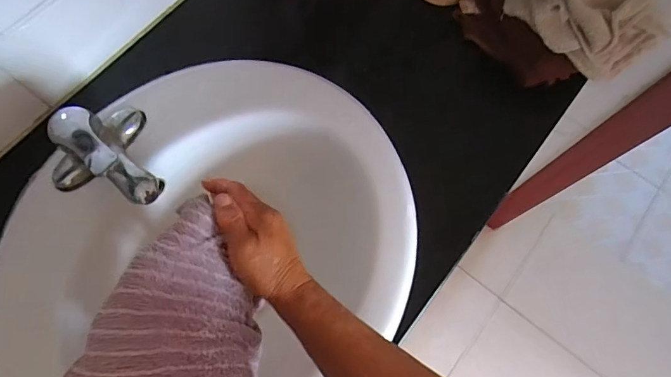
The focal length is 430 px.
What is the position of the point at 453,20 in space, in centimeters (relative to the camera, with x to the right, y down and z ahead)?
(17.1, -24.2, 60.7)

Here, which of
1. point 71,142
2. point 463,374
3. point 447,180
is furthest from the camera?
point 463,374

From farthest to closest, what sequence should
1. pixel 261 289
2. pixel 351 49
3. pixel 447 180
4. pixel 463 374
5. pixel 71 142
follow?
pixel 463 374, pixel 351 49, pixel 447 180, pixel 71 142, pixel 261 289

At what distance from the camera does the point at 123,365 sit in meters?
0.284

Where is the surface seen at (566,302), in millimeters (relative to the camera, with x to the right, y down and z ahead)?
(824, 405, 1515)

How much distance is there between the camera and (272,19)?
64.3 centimetres

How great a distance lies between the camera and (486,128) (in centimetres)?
55.4

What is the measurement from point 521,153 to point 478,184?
7.6 cm

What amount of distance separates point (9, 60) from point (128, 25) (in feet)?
0.480

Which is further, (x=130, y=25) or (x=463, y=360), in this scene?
(x=463, y=360)

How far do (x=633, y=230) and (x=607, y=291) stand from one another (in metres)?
0.225

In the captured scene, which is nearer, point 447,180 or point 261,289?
point 261,289

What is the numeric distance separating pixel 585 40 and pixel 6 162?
72.3cm

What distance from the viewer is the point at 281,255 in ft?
1.221

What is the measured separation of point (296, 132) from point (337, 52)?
14.4 centimetres

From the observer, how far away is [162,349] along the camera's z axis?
0.972 feet

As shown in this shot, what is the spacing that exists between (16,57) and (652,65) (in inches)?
32.29

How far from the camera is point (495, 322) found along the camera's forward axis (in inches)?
49.18

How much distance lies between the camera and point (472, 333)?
1244 millimetres

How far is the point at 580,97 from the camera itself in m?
0.721

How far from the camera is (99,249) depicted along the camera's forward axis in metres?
0.507

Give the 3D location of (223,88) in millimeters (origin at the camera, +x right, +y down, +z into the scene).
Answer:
(-149, -134, 570)

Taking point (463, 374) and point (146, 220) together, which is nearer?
point (146, 220)
